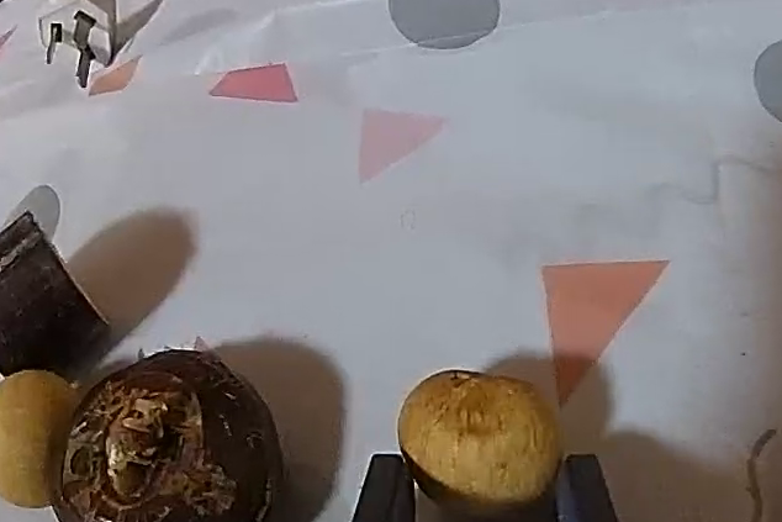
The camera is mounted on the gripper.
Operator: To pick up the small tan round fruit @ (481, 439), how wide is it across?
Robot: 26 mm
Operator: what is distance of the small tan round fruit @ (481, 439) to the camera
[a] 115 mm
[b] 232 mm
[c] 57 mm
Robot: a
